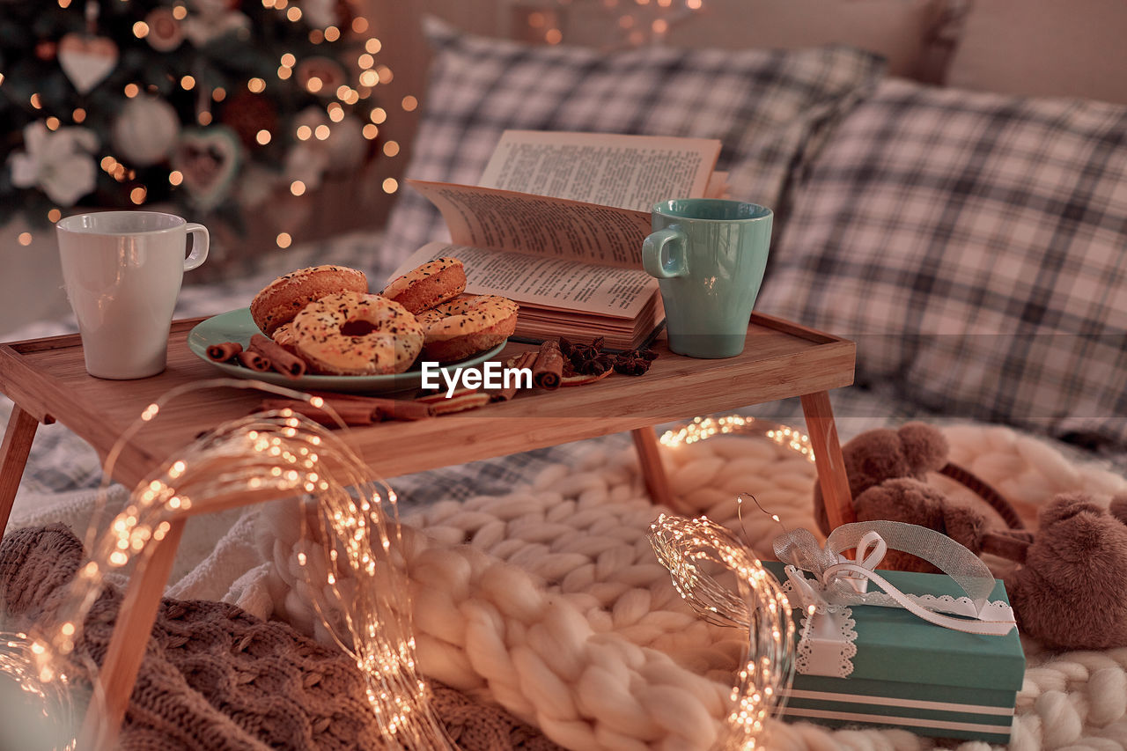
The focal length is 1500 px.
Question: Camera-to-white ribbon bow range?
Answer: 98.2 centimeters.

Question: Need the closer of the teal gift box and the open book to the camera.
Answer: The teal gift box.

